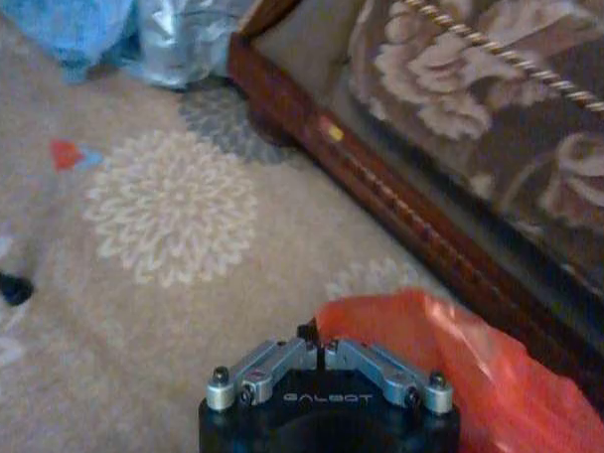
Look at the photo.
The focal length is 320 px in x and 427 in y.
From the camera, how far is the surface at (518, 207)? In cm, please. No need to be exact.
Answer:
49
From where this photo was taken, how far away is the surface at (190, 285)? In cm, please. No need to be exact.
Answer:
58
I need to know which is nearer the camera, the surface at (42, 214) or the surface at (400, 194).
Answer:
surface at (42, 214)
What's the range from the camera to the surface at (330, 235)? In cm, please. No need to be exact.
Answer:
76
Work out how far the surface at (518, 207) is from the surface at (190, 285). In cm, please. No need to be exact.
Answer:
55
